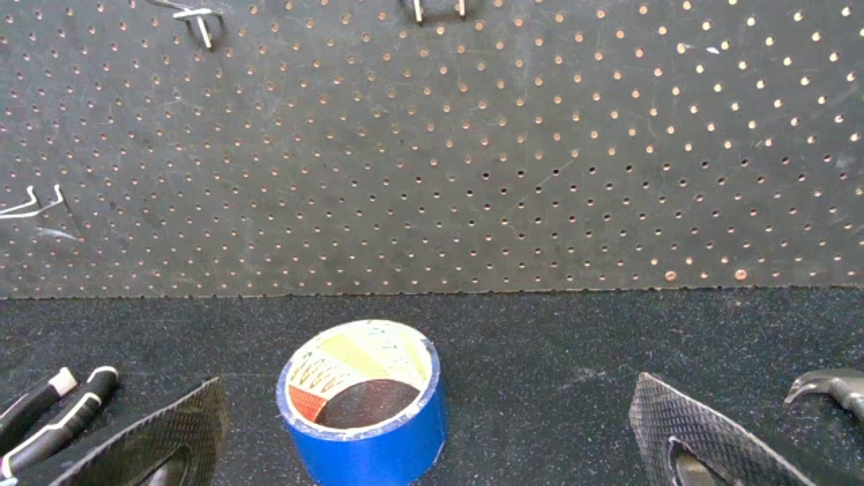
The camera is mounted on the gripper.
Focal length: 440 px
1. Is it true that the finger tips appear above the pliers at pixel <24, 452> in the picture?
yes
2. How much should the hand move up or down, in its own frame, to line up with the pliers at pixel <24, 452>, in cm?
down by 16.2
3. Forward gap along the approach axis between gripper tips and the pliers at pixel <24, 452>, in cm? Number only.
9.7
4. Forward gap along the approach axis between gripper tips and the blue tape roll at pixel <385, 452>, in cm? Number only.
7.0
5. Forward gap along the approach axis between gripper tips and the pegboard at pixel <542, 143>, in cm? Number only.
23.9
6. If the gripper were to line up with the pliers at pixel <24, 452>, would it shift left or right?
left
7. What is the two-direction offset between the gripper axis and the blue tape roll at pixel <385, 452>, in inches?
left by 0.9 and down by 4.7
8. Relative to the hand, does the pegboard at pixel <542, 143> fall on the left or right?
right
